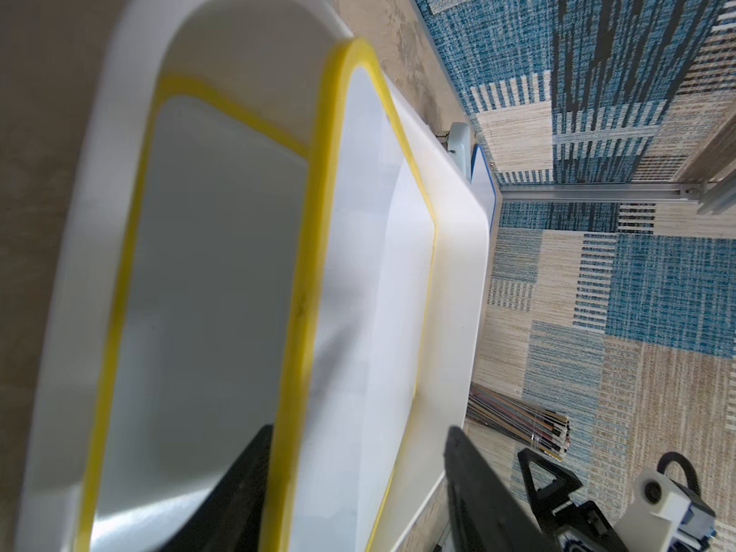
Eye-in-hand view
Q: The point at column 241, row 490 is how far from the camera (cm)?
A: 7.0
Q: If I drew a straight line from the point at column 601, row 365 to the point at column 657, row 195, how long would it be (cm)?
A: 36.5
Q: Compute the depth of the point at column 145, row 359 in camera coordinates. Give it in cm.
A: 12.7
Q: Depth estimate for the point at column 601, row 365, please. Give it in cm.
A: 70.2
Q: Tell me how far into the scene the point at column 509, row 347 sits, measured from the camera. Give it in cm.
A: 80.5
Q: I want to know how far the point at column 511, row 453 is from the camera. Give it in cm.
A: 78.1
Q: For this image, determine the depth of the point at column 657, row 195. Give it in cm.
A: 66.3
